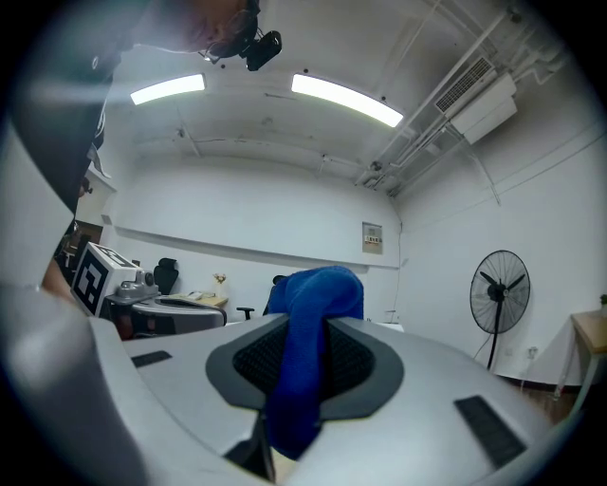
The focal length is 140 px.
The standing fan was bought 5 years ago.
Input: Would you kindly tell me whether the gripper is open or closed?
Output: Closed on something
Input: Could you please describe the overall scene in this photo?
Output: The photo shows a wide fisheye view of a white-walled room with bright ceiling lights and exposed pipes overhead. A blue piece of fabric is in front of the camera between the dark pads of a grey gripper. A person leans in at the upper left, and a black fan stands by the wall on the right.
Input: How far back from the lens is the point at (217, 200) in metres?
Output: About 2.02 metres
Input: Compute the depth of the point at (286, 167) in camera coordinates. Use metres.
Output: About 2.37 metres
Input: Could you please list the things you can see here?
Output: I can see a gripper, a blue cloth, a person, a black fan, ceiling lights, office chairs, a box with a black-and-white marker, and wooden tables.
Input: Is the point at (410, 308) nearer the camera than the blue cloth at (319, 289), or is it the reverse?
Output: The blue cloth at (319, 289)
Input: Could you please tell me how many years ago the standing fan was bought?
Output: The standing fan was bought 5 years ago.
